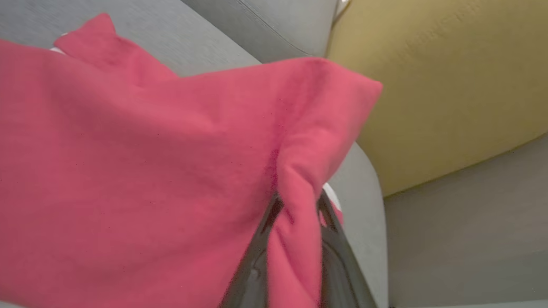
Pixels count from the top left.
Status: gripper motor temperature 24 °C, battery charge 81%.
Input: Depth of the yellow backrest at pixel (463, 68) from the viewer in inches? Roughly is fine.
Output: 14 inches
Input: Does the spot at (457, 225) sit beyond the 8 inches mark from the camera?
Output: yes
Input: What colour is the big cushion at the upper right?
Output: Mustard yellow
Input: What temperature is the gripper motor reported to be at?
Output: The gripper motor is reported to be at 24 °C.
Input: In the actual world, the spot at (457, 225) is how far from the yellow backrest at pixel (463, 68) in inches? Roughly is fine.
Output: 11 inches
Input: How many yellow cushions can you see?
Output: One
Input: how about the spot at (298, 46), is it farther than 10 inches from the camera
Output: yes
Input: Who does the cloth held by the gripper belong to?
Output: I can't tell from the photo who owns it.
